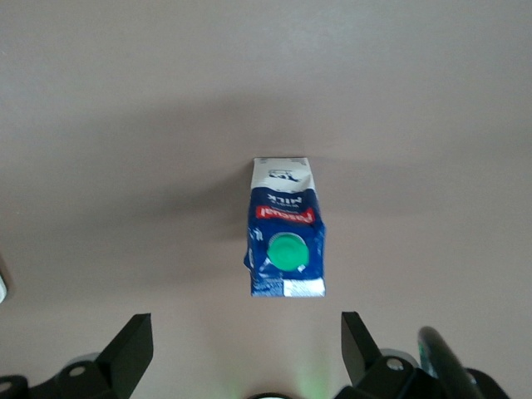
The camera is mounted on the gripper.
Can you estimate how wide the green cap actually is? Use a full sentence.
A gripper closing on the green cap needs an opening of about 3.3 centimetres.
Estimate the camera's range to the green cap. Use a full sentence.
The distance between the camera and the green cap comes out to 27.6 centimetres.
